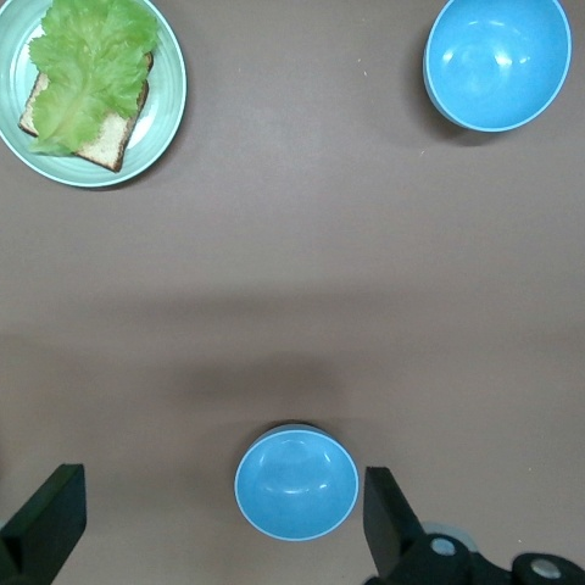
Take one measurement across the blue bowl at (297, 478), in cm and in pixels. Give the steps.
True size ~ 13.4 cm
Edges: (254, 526), (338, 442)
Size in the image = sqrt((338 - 254)**2 + (526 - 442)**2) = 119 px
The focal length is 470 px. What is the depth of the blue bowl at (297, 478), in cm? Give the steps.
Depth = focal length * true size / size in the image = 470 * 13.4 / 119 = 52.9 cm
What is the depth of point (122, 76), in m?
0.451
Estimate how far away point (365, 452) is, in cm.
56.4
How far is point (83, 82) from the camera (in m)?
0.446
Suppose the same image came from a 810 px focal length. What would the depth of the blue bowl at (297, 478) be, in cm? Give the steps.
Depth = focal length * true size / size in the image = 810 * 13.4 / 119 = 91.2 cm
